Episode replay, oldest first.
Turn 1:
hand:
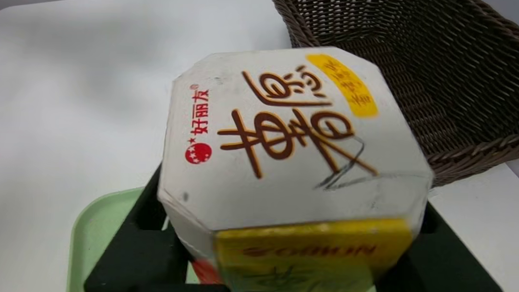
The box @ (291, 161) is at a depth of seven centimetres.
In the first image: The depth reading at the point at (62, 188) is thirty centimetres.
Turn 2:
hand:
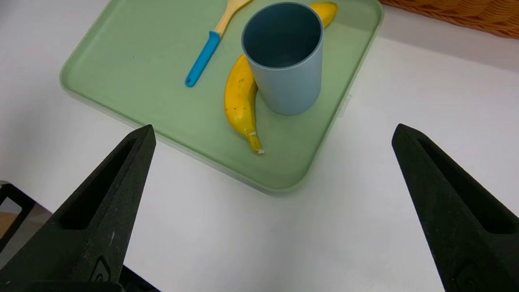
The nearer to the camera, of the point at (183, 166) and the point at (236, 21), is the point at (183, 166).
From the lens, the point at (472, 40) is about thirty-five centimetres away.
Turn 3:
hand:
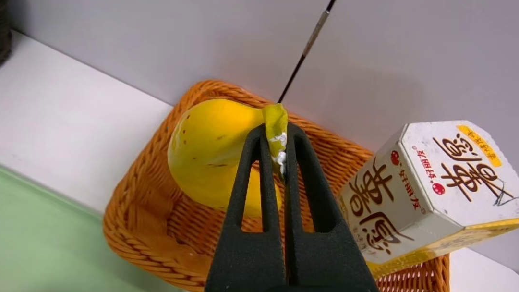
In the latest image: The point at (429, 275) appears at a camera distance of twenty-nine centimetres.
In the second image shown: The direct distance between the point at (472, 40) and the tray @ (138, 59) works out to forty-one centimetres.
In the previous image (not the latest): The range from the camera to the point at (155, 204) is thirty-five centimetres.
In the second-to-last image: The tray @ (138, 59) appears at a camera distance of forty-three centimetres.
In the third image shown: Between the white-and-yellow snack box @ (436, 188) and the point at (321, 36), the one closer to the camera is the white-and-yellow snack box @ (436, 188).
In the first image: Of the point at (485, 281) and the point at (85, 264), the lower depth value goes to the point at (485, 281).
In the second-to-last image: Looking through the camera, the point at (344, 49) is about thirty-seven centimetres away.
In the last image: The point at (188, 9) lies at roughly twenty-eight centimetres from the camera.
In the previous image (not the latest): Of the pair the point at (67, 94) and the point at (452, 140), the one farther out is the point at (67, 94).
